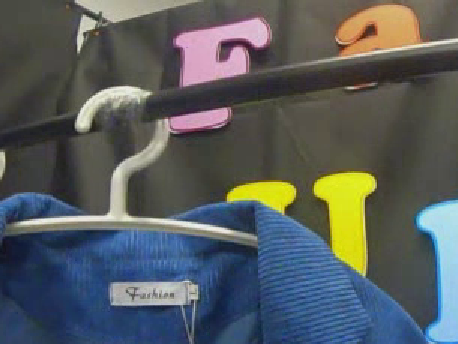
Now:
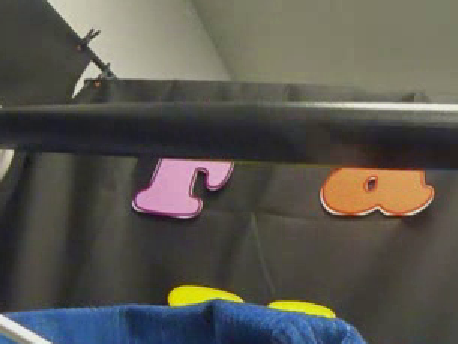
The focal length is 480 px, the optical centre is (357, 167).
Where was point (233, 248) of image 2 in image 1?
[270, 140]
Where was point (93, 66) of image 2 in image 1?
[87, 19]
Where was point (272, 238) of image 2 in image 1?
[301, 122]
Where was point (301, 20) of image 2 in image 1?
out of view
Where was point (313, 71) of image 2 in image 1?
out of view
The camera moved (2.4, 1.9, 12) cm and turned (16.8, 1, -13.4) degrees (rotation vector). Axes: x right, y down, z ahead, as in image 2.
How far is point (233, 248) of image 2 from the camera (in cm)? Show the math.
Same point in image 1: (270, 140)
Lens distortion: too large to triangulate
Estimated depth: about 86.8 cm
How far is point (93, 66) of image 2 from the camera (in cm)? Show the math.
Same point in image 1: (87, 19)
Lens distortion: too large to triangulate
Estimated depth: about 131.1 cm
